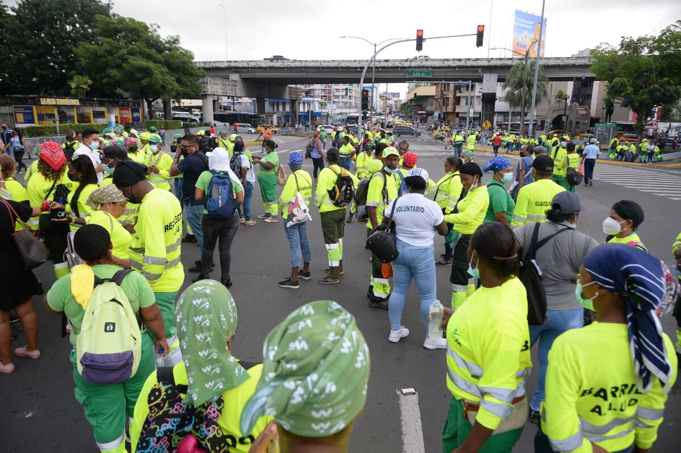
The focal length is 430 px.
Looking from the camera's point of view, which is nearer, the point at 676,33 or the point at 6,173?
the point at 6,173

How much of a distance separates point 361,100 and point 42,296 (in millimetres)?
17899

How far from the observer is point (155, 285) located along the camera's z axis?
382cm

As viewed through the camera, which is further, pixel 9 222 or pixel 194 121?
pixel 194 121

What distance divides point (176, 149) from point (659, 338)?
9.41 meters

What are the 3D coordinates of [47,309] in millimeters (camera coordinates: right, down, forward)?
(-2018, 574, 2938)

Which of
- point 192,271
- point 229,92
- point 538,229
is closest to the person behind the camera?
point 538,229

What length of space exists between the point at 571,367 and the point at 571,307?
173 cm

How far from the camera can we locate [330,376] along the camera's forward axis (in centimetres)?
115

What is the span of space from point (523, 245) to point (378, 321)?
2473 millimetres

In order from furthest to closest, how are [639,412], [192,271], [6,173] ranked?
1. [192,271]
2. [6,173]
3. [639,412]

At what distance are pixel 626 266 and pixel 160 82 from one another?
1653 inches

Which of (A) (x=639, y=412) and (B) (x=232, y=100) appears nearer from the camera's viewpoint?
(A) (x=639, y=412)

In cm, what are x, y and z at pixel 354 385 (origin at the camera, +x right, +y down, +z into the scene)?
(4, 45, 121)

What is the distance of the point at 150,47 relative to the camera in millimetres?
40469

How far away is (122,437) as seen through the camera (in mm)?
2822

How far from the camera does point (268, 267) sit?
7.27 metres

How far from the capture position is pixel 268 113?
229 feet

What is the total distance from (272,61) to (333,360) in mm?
57917

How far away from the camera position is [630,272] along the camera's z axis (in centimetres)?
172

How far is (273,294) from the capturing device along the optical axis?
20.1 ft

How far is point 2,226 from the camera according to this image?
12.6 feet

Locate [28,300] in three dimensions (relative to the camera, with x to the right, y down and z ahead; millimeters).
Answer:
(-3093, 734, 4223)
